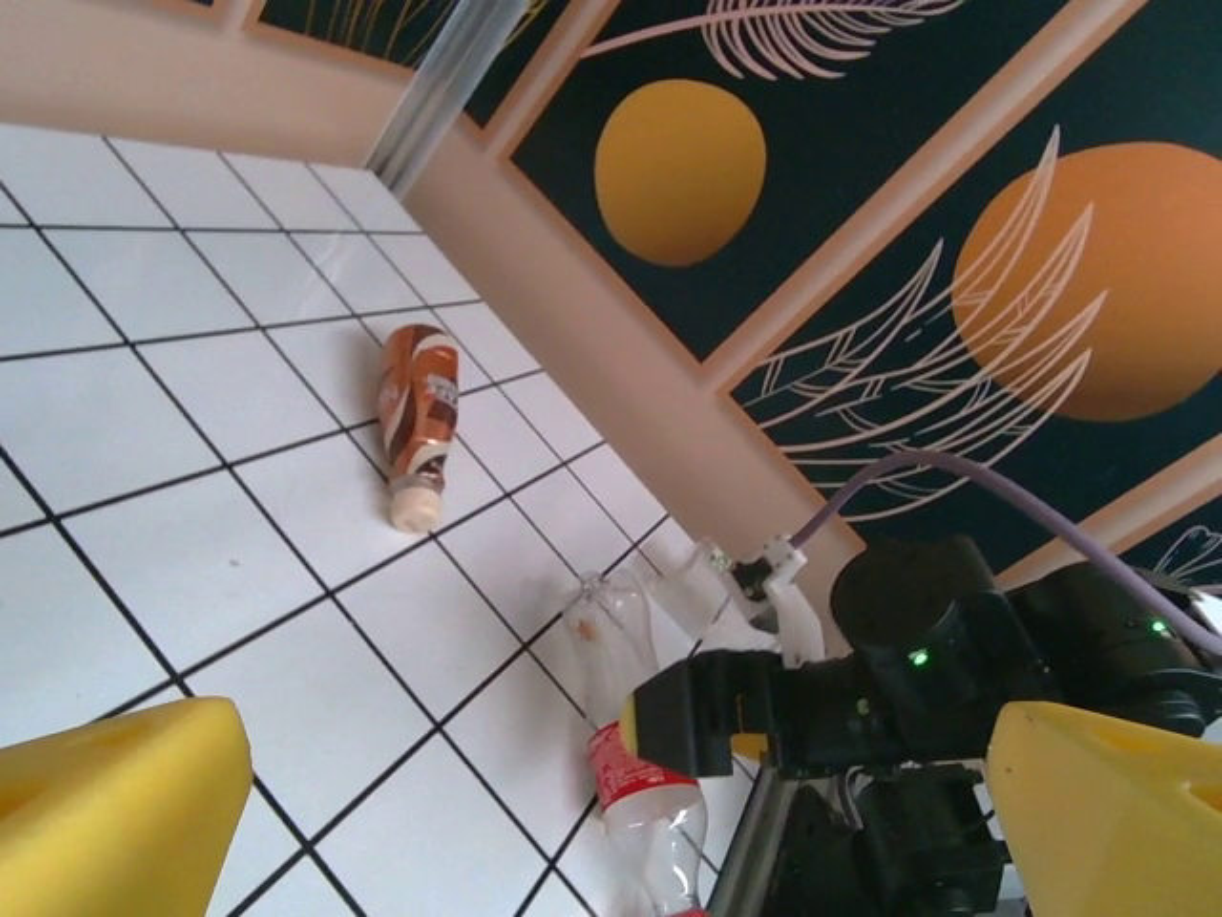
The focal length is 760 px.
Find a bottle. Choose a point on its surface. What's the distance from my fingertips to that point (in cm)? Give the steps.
Where the fingertips would meet: pixel (618, 737), depth ≈ 9.4 cm
Bottle: pixel (417, 400), depth ≈ 53.3 cm
Forward = object depth - fingertip depth = 53.3 - 9.4 = 43.9 cm
Right of the fingertips ≈ -13.6 cm
Down from the fingertips ≈ -7.8 cm
Total distance = √(forward² + right² + down²) = √(43.9² + (-13.6)² + (-7.8)²) = 46.6 cm
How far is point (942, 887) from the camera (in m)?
0.439
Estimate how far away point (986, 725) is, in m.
0.345
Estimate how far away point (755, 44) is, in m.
0.690
